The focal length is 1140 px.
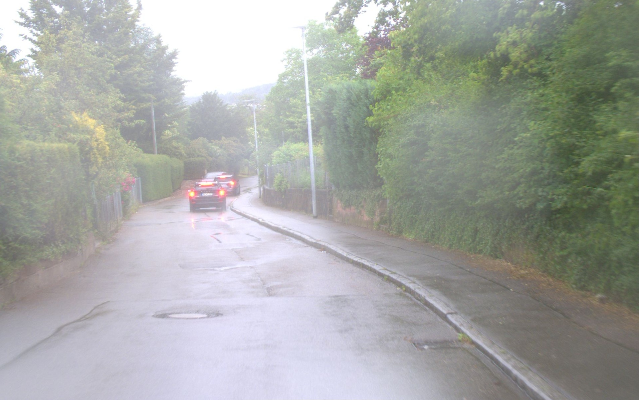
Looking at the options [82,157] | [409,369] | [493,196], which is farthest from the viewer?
[82,157]

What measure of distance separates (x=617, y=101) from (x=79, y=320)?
20.6 feet

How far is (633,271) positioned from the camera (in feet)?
35.8

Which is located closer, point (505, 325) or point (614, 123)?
point (614, 123)

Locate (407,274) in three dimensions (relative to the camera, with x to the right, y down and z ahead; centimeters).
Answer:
(130, 113, 1653)

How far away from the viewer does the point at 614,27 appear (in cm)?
1080

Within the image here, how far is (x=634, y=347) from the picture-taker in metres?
9.03

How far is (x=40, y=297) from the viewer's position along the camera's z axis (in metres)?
15.5

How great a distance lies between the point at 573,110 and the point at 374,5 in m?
4.80

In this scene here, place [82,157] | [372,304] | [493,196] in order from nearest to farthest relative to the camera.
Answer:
1. [372,304]
2. [493,196]
3. [82,157]

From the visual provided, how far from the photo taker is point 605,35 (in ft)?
35.4

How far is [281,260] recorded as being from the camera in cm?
2193

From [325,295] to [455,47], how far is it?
363cm

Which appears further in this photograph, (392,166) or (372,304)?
(392,166)

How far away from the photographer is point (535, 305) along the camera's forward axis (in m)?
11.8

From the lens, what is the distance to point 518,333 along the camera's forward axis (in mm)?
10326

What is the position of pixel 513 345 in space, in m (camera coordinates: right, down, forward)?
(1.65, 1.25, 9.61)

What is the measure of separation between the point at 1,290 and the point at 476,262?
7176mm

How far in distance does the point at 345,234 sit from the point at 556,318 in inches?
629

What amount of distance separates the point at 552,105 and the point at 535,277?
2464mm

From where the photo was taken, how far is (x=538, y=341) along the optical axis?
9740 millimetres

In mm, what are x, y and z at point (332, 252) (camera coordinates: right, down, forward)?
(299, 1135, 22998)
